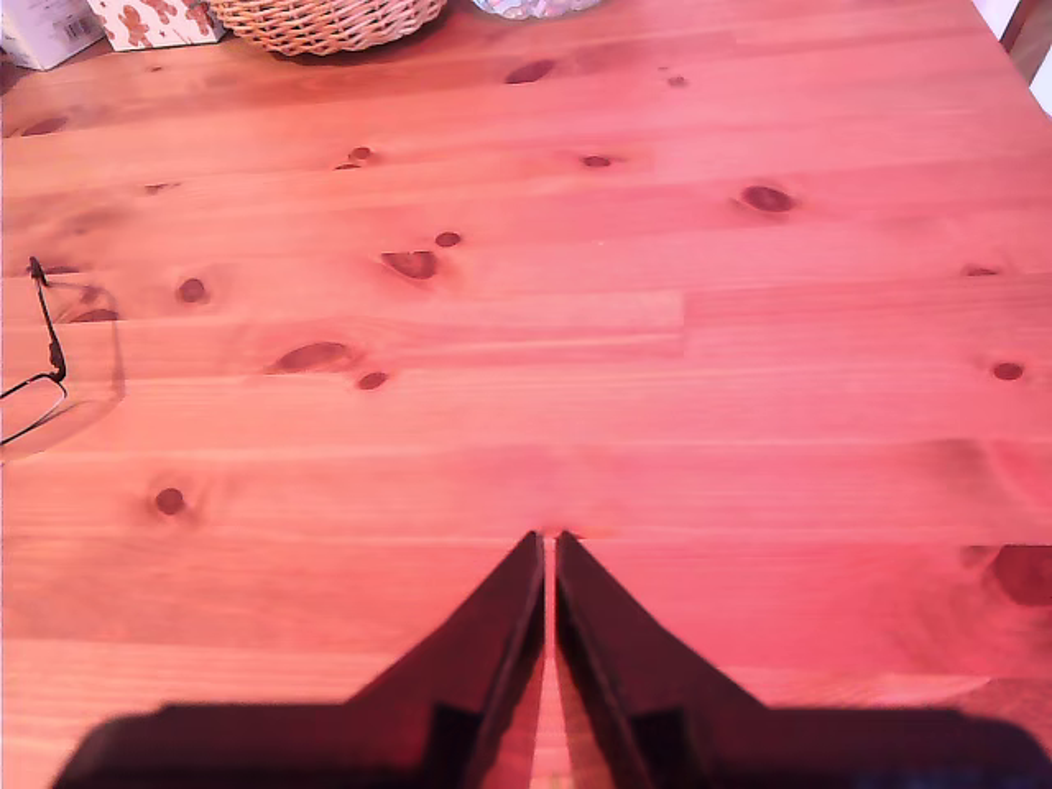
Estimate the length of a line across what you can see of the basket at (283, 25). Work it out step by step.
Actual size ≈ 16.0 cm
Edges: (227, 27), (419, 27)
Size in the image = 419 - 227 = 192 px
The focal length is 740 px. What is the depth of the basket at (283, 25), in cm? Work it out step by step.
Distance = focal length * actual size / size in the image = 740 * 16.0 / 192 = 61.7 cm
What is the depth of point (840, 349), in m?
0.331
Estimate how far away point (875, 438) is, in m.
0.299
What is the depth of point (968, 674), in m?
0.237
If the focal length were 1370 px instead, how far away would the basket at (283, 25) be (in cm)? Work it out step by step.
Distance = focal length * actual size / size in the image = 1370 * 16.0 / 192 = 114.2 cm
